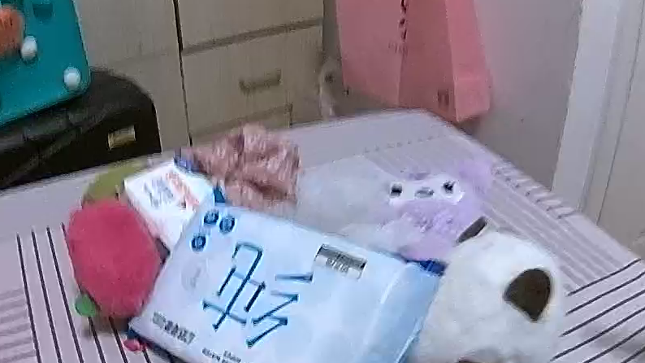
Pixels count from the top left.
Query: Cutting the print down the middle and keeping only the left piece, would you still have most of the red pompom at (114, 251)?
Result: yes
Query: If this photo were rotated 180 degrees, would the red pompom end up right of centre?
Result: yes
Query: Moving sideways, through which edge could the black suitcase at (109, 125) leave the frame after the shorter trip: right or left?
Result: left
Query: Tapping the black suitcase at (109, 125) on its right edge sends it which way, away from the centre or toward the centre of the image?
Result: away from the centre
